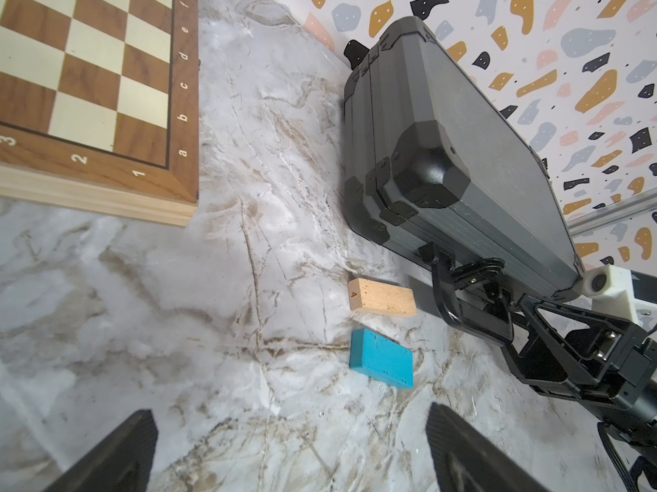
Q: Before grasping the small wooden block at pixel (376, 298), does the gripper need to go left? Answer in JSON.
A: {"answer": false}
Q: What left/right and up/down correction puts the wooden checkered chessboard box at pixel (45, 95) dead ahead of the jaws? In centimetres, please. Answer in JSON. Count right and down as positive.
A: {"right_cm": -11.9, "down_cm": -9.4}
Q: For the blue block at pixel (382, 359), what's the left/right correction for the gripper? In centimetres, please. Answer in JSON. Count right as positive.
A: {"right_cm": 7.2}
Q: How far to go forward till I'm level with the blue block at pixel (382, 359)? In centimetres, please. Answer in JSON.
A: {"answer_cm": 10.7}
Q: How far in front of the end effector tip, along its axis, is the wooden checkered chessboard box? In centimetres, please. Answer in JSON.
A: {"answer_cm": 9.4}
